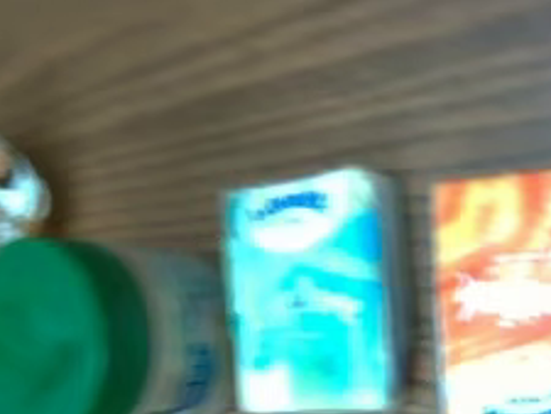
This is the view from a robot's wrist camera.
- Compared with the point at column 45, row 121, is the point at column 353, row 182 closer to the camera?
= Yes
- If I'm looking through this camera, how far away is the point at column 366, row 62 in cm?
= 27.9
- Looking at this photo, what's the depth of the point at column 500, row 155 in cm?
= 25.3
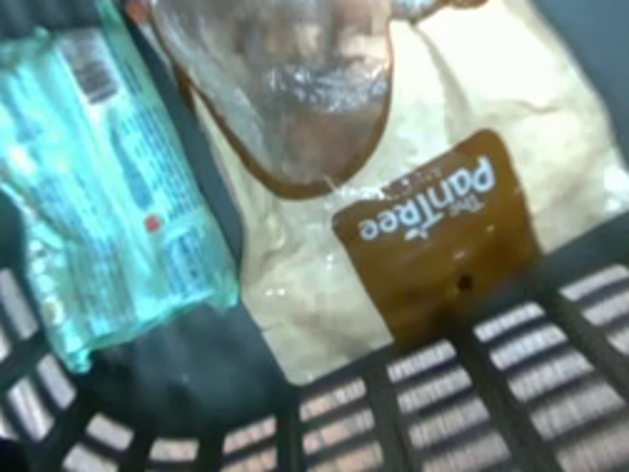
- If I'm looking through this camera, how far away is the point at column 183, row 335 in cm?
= 32.0
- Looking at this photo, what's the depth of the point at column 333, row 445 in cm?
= 27.5
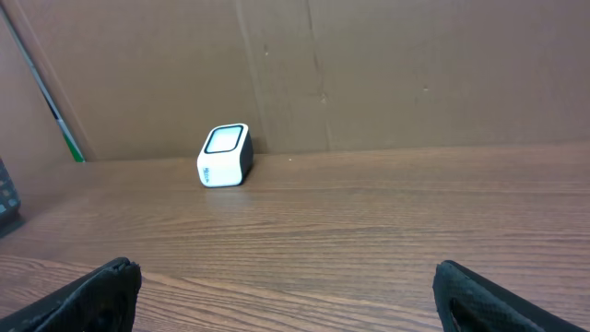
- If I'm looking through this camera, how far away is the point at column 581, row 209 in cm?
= 35.8
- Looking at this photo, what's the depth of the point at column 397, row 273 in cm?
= 32.3
